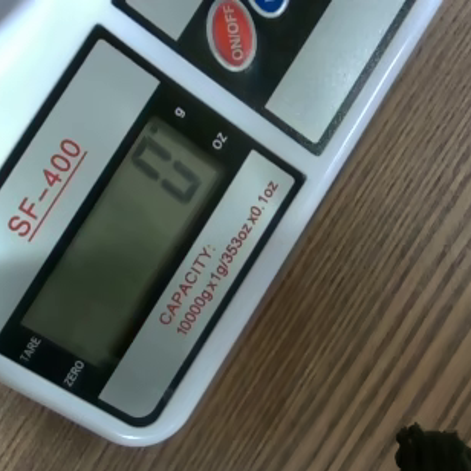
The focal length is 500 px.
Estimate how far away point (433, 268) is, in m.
0.134
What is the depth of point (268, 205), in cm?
11.2
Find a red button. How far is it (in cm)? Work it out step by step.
Location: (231, 31)
Edges: (208, 35), (256, 35)
Size in pixels = 256 − 208 = 48 px
Physical size ≈ 1.1 cm
Distance = focal length × physical size ÷ size in pixels = 500 × 1.1 ÷ 48 = 11.5 cm
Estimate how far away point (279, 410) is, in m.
0.130
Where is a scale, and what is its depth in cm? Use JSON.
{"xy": [54, 199], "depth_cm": 10.2}
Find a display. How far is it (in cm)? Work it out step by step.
Location: (87, 308)
Edges: (66, 348), (187, 139)
Size in pixels = √((187 − 66)² + (348 − 139)²) = 241 px
Physical size ≈ 5.2 cm
Distance = focal length × physical size ÷ size in pixels = 500 × 5.2 ÷ 241 = 10.8 cm
